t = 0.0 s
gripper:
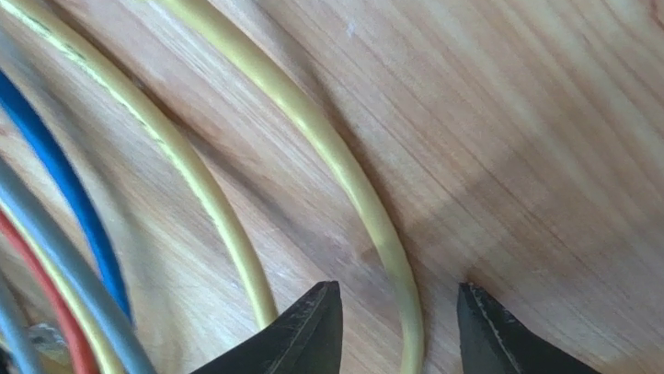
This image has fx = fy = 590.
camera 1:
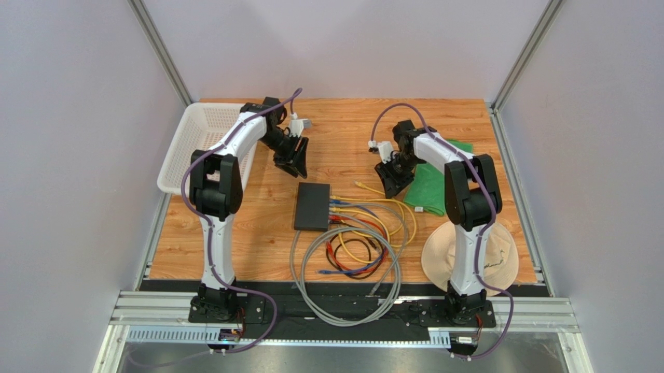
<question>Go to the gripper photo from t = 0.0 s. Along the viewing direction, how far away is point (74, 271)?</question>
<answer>151 mm</answer>
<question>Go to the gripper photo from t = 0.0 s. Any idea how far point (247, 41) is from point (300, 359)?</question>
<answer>66 mm</answer>
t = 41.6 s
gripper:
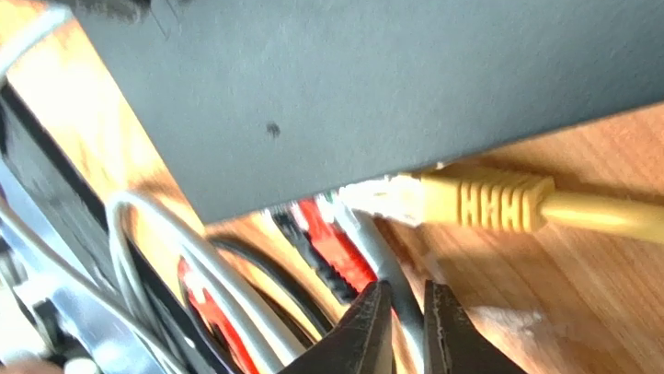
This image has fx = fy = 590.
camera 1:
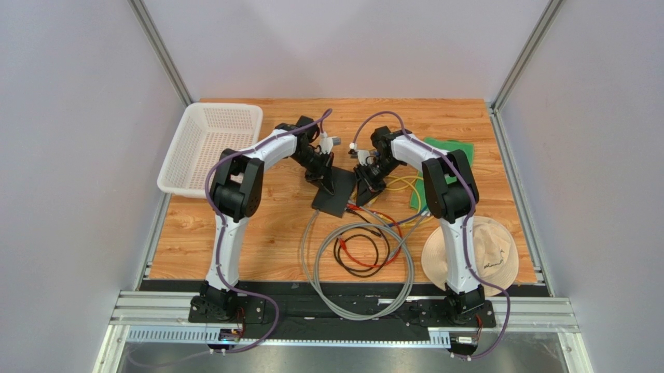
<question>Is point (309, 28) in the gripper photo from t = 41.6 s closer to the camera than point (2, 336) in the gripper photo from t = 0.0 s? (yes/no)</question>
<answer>yes</answer>
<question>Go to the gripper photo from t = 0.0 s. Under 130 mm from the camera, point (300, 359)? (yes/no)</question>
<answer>yes</answer>
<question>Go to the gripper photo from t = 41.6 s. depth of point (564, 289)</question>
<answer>117 mm</answer>
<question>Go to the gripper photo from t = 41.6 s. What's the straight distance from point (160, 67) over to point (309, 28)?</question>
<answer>60 mm</answer>
